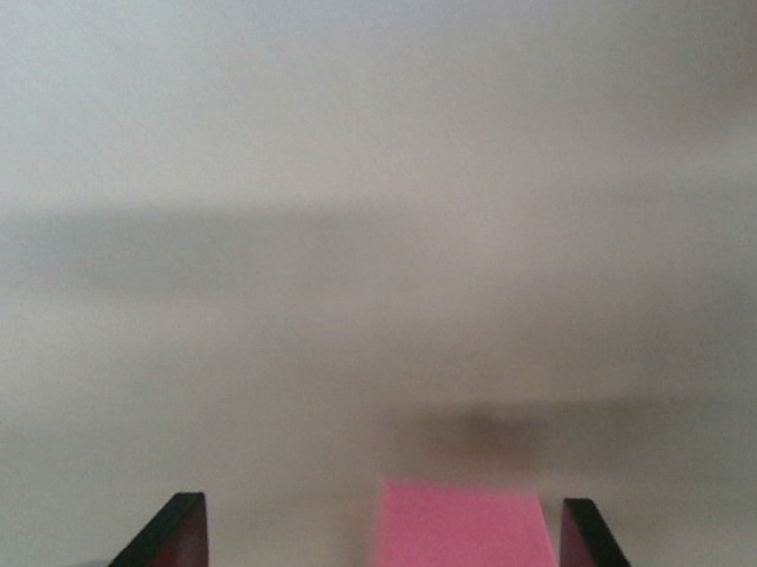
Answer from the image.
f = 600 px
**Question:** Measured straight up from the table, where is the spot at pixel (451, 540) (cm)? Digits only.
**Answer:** 4.5

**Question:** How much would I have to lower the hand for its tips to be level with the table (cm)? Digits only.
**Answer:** 6.3

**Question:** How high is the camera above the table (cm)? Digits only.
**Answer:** 20.0

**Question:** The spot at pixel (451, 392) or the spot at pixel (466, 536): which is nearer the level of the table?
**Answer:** spot at pixel (451, 392)

